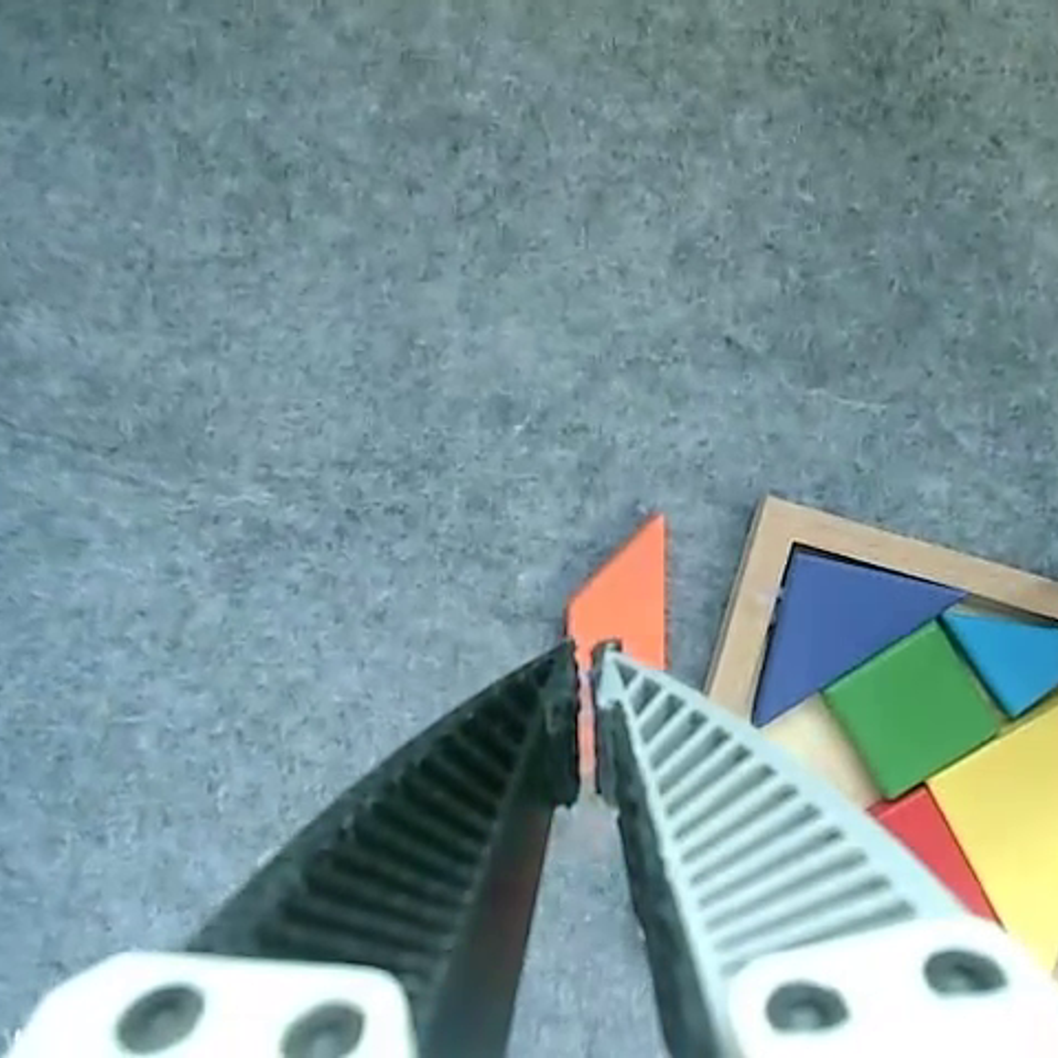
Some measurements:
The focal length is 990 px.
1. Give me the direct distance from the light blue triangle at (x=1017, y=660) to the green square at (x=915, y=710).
30 mm
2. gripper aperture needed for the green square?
36 mm
